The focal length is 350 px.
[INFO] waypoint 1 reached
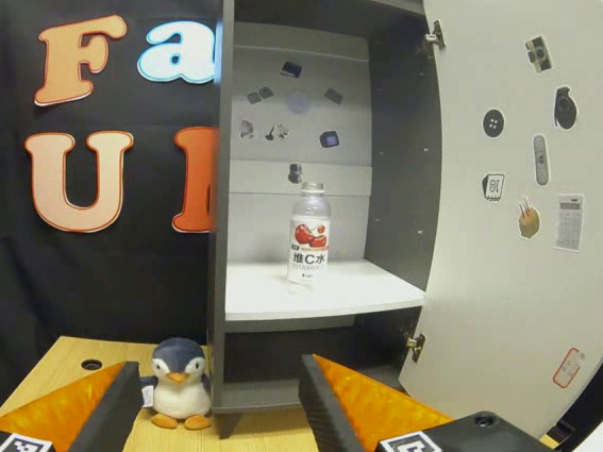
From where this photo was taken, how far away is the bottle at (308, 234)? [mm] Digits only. 538
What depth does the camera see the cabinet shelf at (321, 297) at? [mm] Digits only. 544
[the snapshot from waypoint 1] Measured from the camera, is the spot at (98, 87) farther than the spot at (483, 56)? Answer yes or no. Yes
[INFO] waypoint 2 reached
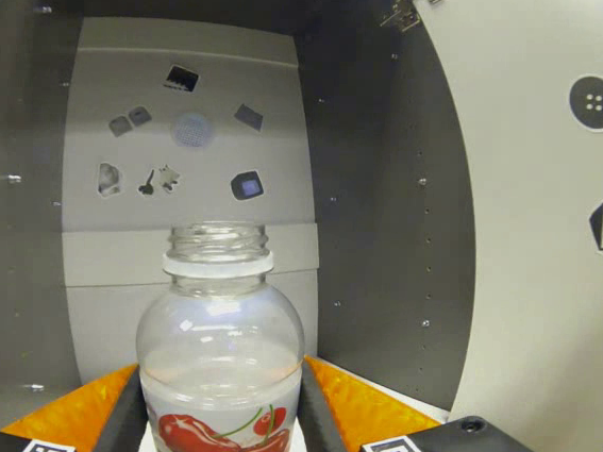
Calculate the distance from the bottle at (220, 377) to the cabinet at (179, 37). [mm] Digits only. 537
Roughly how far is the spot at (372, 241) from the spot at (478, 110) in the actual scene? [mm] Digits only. 207
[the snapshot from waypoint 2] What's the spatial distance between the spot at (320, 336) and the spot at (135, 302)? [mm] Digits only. 269
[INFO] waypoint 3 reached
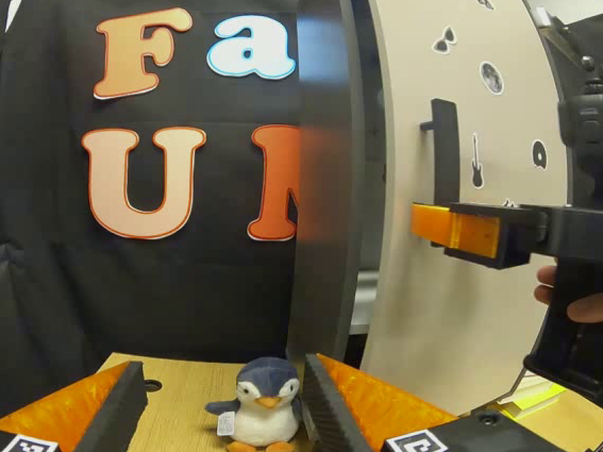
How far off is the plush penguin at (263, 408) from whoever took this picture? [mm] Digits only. 474
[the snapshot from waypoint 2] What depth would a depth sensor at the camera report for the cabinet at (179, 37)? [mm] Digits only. 431
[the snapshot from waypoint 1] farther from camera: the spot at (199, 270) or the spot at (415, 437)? spot at (199, 270)
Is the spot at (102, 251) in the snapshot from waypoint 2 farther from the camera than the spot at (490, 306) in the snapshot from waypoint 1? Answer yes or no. No
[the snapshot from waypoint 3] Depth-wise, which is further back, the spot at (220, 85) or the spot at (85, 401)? spot at (220, 85)
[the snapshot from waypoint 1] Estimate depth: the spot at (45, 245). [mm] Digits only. 766
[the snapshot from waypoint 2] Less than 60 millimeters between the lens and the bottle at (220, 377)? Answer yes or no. No
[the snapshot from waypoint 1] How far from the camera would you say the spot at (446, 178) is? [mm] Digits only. 528
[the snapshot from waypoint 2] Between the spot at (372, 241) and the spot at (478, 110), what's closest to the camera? spot at (478, 110)
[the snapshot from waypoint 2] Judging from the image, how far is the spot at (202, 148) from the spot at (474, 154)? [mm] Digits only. 335
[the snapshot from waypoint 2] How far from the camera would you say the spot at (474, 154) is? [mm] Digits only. 267
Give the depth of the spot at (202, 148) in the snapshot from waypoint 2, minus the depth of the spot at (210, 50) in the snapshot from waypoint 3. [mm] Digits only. -346
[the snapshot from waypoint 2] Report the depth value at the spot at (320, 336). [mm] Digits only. 481
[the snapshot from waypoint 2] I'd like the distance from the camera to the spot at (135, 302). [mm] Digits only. 362
